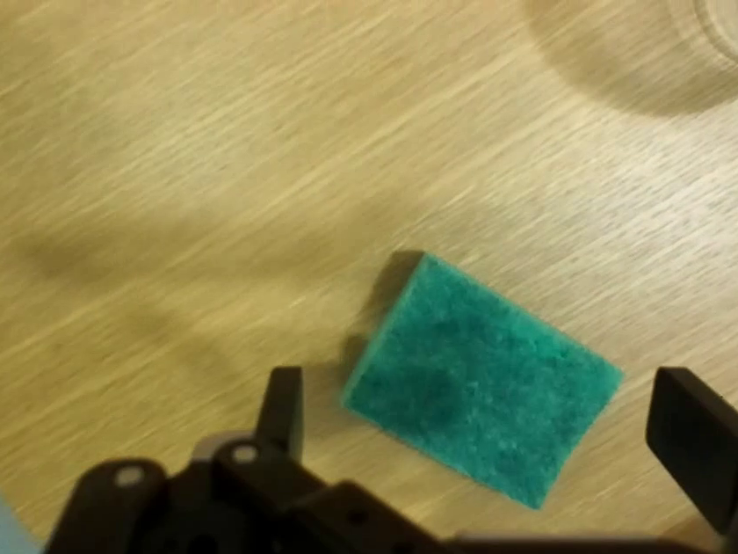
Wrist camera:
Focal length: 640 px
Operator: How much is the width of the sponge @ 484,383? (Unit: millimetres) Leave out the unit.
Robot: 62
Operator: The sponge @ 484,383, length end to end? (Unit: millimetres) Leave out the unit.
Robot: 88
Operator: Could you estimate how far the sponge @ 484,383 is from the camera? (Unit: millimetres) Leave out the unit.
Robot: 227
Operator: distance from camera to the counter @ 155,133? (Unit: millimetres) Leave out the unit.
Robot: 222
